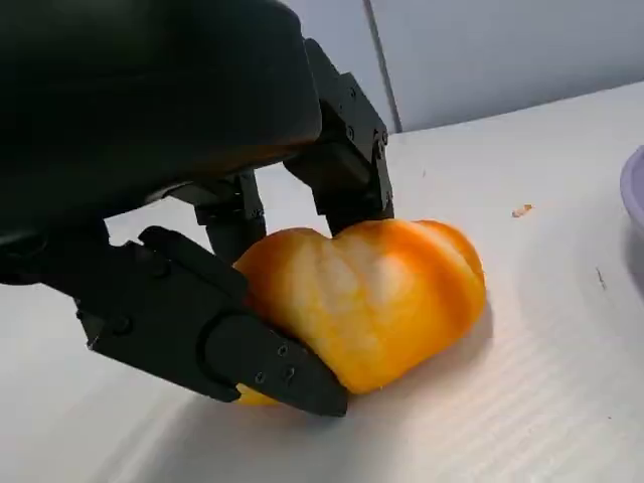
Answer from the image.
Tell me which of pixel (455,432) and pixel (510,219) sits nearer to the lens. pixel (455,432)
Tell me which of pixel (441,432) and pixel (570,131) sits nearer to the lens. pixel (441,432)
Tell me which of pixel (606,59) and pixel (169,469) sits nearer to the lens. pixel (169,469)
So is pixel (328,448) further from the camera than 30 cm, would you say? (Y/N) N
